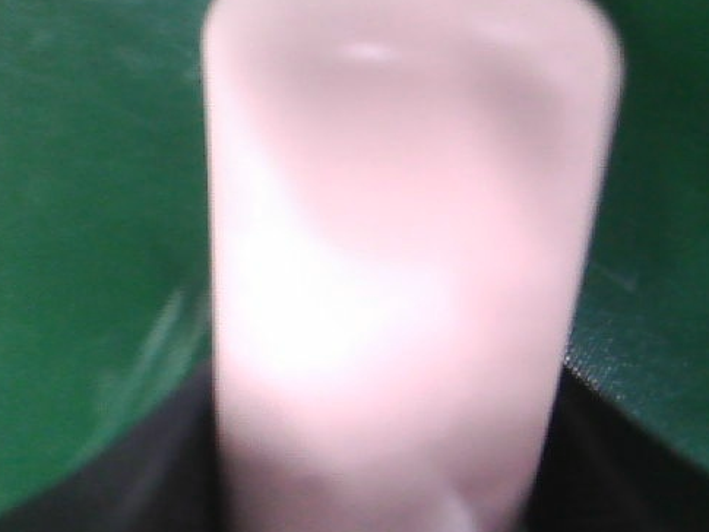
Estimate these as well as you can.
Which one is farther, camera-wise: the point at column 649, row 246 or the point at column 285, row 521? The point at column 649, row 246.
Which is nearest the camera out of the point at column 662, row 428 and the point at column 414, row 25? The point at column 414, row 25.
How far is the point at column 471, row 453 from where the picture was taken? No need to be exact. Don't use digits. Nine centimetres.
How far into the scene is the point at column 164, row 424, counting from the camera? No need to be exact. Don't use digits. Nine centimetres.
